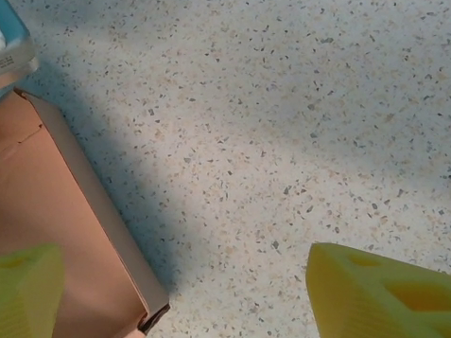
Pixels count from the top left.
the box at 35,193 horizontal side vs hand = Left.
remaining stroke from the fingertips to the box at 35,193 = 13 centimetres.
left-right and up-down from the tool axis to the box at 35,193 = Left by 10 centimetres and down by 8 centimetres.
